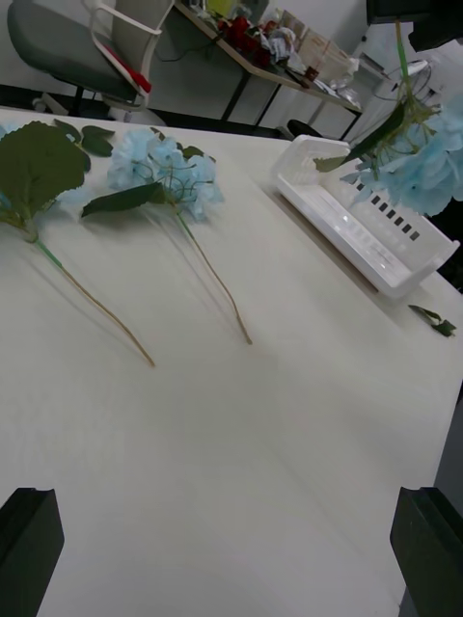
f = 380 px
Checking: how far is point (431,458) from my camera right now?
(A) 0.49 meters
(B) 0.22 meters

A

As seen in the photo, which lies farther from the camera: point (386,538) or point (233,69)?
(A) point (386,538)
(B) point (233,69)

B

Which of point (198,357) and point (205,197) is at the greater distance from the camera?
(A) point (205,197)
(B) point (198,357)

A

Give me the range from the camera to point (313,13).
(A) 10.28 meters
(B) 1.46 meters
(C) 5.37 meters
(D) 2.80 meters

D

